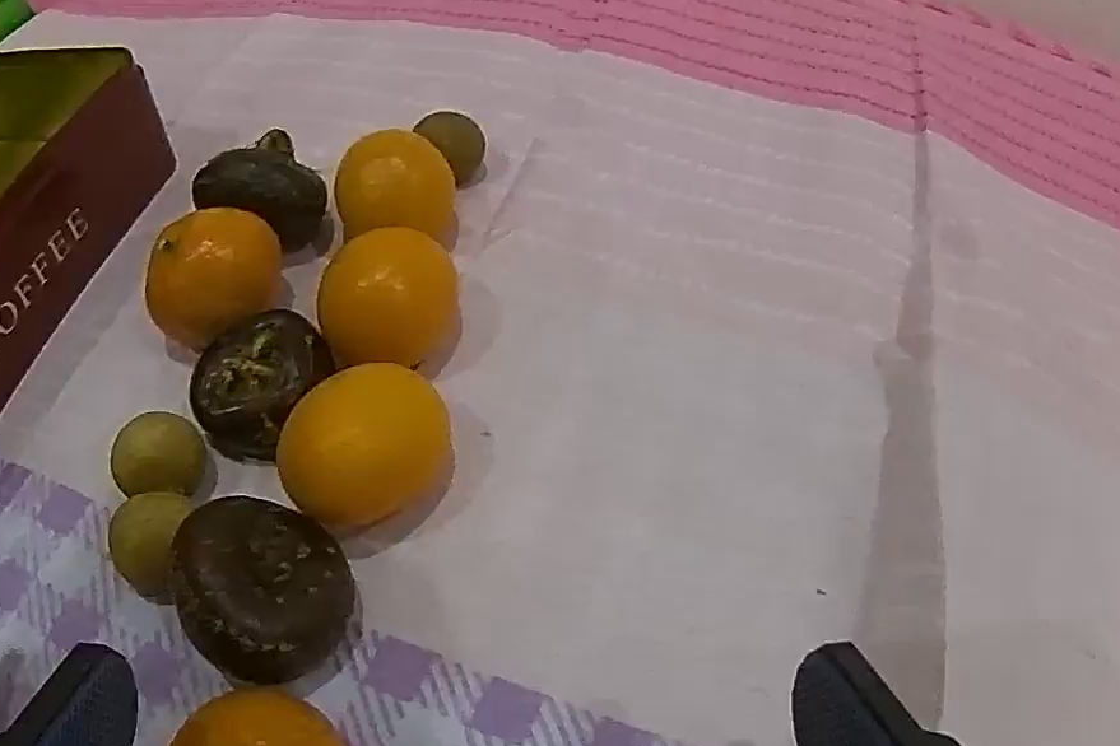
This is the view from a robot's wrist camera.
Input: Set the gripper width for the round orange mandarins at (363, 442): how wide is it?
Output: 40 mm
Input: Can you tell how far the dark brown wrinkly mangosteens at (264, 588) is from the camera?
Output: 153 mm
